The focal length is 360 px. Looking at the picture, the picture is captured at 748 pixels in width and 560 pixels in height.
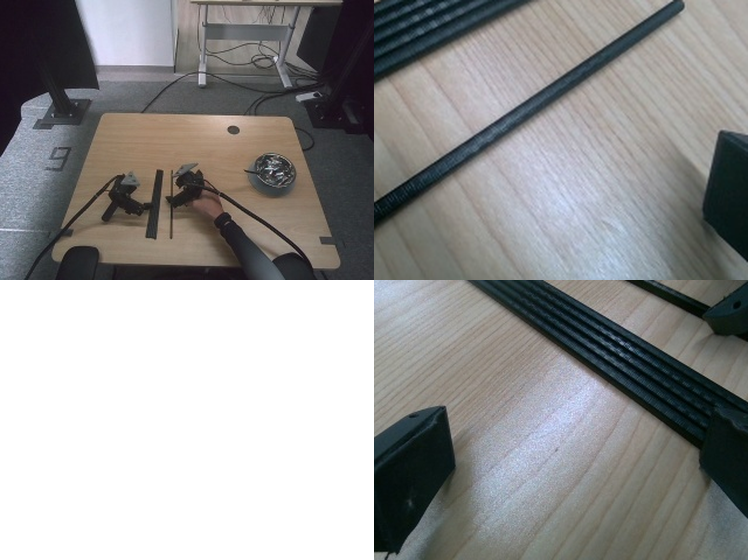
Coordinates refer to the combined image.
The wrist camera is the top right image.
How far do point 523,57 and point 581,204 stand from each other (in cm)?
4.8

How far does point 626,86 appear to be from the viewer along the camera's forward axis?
0.12 meters

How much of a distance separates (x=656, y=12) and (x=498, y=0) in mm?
53

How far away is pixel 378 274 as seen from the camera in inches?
3.27

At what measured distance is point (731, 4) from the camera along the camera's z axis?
13.3 cm

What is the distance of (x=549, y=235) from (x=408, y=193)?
0.126 ft

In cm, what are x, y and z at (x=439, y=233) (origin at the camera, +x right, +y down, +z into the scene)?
(-3.1, 2.4, 8.9)

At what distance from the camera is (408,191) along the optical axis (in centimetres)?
9.1

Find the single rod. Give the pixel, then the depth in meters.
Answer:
[533,100], 0.106 meters

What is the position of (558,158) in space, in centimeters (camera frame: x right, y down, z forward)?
(-0.1, 0.5, 10.2)

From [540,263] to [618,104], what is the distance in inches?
2.01

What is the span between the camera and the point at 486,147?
100mm

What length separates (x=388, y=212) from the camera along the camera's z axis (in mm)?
88

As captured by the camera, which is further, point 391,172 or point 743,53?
point 743,53

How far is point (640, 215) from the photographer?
10.0cm

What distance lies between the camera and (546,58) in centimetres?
11.4

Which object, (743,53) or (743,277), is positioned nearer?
(743,277)
